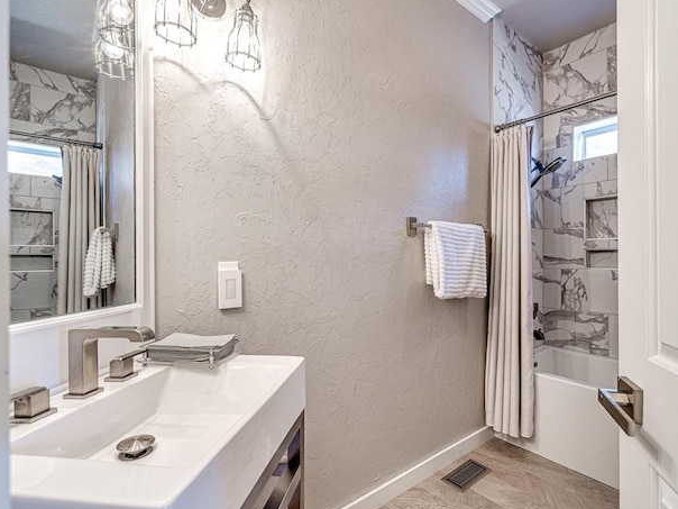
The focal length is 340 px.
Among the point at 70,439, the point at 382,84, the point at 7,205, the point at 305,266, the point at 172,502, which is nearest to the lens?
the point at 7,205

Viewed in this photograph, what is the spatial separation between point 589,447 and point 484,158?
164 centimetres

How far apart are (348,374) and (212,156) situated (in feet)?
3.32

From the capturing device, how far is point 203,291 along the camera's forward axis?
1.11 metres

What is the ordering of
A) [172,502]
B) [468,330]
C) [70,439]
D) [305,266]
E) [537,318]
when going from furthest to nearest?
[537,318], [468,330], [305,266], [70,439], [172,502]

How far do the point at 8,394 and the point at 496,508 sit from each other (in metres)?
1.88

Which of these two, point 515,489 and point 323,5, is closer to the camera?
point 323,5

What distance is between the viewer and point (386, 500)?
1.56m

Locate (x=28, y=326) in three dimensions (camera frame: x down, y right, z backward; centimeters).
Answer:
(16, -68, -73)

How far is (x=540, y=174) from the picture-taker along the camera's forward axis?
2.22m

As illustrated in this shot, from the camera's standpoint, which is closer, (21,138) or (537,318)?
(21,138)

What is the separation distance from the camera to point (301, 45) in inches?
51.5

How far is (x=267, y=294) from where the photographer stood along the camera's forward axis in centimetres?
124

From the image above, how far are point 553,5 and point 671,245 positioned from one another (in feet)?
7.55

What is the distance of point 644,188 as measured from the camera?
570mm

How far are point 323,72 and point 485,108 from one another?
119 cm

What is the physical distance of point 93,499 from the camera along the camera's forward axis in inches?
16.0

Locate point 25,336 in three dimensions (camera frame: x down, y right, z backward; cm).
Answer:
(18, -67, -72)

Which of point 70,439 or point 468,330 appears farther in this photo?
point 468,330

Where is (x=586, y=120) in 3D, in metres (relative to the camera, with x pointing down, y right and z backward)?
(-0.92, 1.69, -2.33)

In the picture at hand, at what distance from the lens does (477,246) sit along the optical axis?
5.87 ft

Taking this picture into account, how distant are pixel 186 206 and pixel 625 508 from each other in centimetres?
127

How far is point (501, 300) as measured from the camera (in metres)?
1.96
